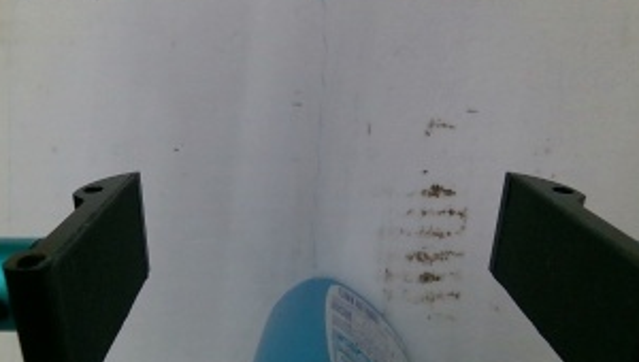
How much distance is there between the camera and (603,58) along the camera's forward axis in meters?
0.23

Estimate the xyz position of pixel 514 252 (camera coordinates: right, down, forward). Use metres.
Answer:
(0.044, 0.016, 0.110)

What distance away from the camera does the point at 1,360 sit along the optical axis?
10.15 inches

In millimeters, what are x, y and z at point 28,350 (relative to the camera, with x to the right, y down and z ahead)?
(-45, 26, 67)

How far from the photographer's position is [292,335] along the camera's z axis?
0.571 ft

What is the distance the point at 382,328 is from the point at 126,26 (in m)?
0.20

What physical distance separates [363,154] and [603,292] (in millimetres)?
167

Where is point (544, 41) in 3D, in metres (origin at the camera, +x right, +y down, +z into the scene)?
(0.108, -0.068, 0.235)

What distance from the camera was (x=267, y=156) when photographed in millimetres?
243

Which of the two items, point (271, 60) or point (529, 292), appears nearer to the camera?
point (529, 292)

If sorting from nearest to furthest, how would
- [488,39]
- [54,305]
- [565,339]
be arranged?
[54,305] → [565,339] → [488,39]

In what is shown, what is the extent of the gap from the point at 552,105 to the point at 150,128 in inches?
8.10

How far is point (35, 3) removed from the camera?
0.796 feet

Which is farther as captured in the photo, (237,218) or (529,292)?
(237,218)

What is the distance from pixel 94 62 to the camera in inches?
9.59

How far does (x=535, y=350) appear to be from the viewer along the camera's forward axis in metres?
0.24

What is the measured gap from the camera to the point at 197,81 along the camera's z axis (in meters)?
0.24

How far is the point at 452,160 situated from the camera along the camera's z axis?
0.24 meters

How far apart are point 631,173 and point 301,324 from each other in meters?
0.18

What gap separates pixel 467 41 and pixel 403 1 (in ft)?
0.12

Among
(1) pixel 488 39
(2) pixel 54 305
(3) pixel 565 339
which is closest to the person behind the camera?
(2) pixel 54 305

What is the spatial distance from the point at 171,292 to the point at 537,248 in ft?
0.67

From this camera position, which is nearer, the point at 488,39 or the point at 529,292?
the point at 529,292
